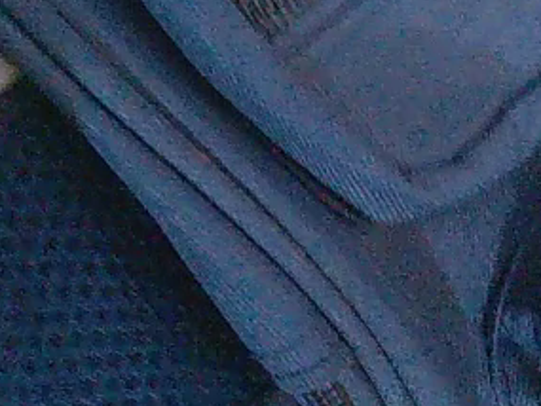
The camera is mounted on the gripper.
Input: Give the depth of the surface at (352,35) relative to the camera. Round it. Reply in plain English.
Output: I'd estimate 4 in.
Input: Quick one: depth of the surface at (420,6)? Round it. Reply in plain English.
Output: Looks like 5 in.
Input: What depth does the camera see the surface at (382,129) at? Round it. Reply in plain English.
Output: 5 in.
